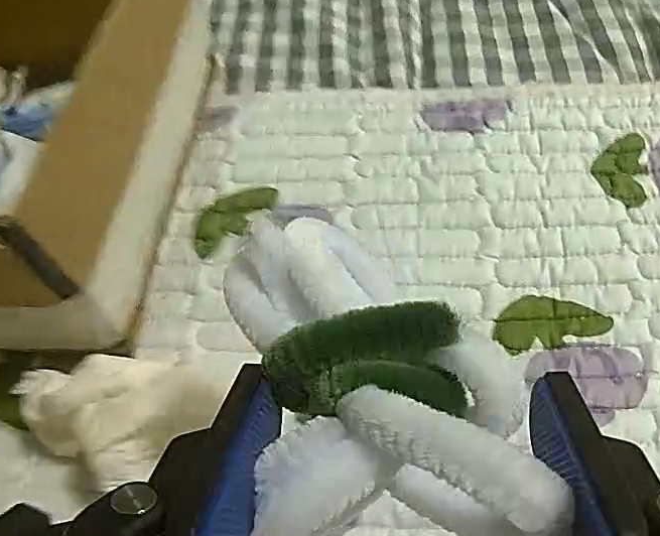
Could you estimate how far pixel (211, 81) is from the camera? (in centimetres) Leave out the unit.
33.1

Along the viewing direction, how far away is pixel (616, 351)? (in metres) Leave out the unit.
0.220

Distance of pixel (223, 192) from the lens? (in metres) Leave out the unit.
0.299

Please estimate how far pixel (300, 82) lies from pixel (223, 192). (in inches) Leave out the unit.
3.1

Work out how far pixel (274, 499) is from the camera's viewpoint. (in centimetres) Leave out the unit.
9.2

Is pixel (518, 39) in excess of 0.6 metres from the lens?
No.

